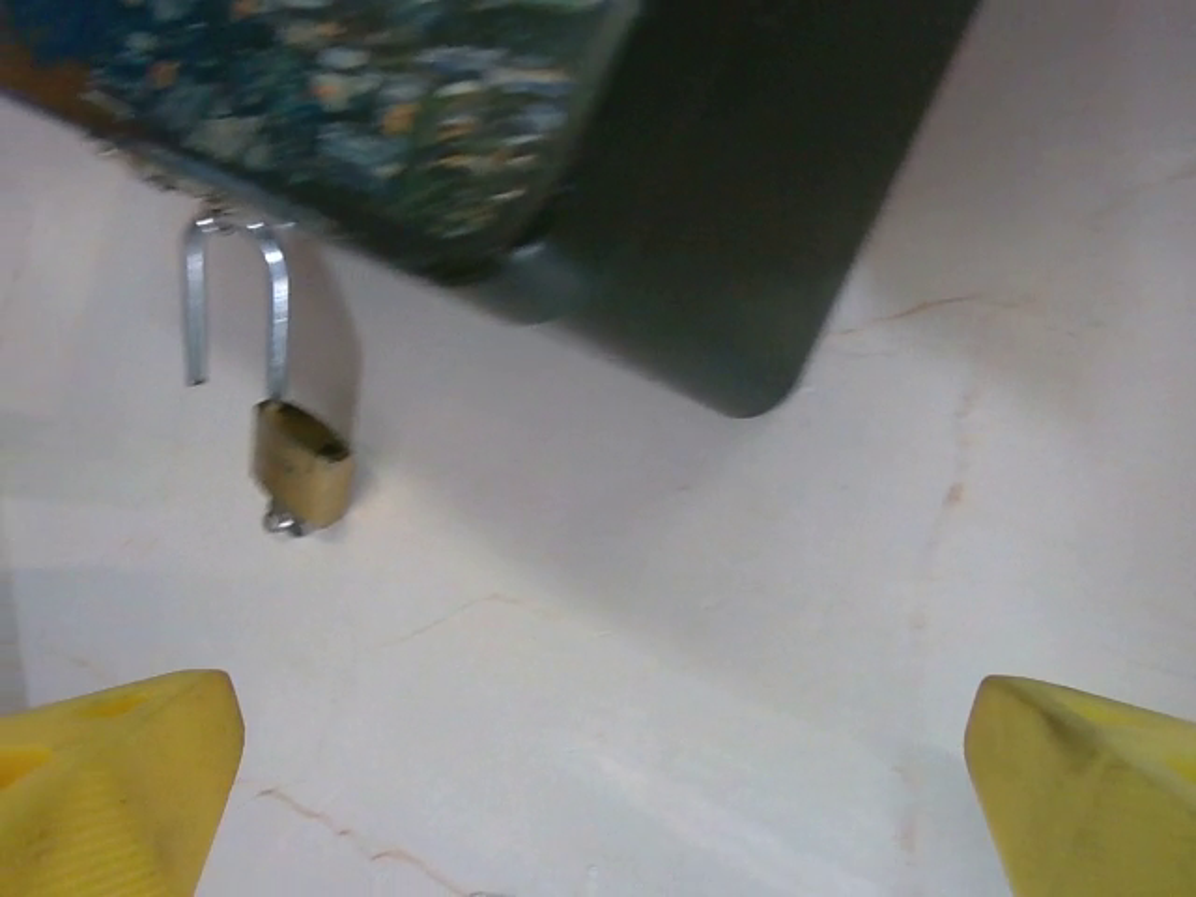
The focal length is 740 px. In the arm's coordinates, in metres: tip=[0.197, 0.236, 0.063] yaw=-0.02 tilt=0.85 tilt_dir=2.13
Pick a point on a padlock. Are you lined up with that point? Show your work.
Padlock: pixel (301, 456)
Going straight down, the gripper lands at: (753, 678)
Error right in the image ~ -0.114 m
Error up in the image ~ 0.051 m
Image right, in the arm's axes = (cos(yaw), sin(yaw)) = (cos(-0.02), sin(-0.02)) = (1.000, -0.020)
Image up, in the arm's axes = (-sin(yaw), cos(yaw)) = (0.020, 1.000)
Move = error right * image right + error up * image up = -0.114 * (1.000, -0.020) + 0.051 * (0.020, 1.000) = (-0.113, 0.053) m
Target = tip + move = (0.197, 0.236) + (-0.113, 0.053) = (0.084, 0.289) m
Length of the move = sqrt((-0.113)**2 + 0.053**2) = 0.125 m
Lined up (within 0.02 m)? 0.125 >= 0.02, so no
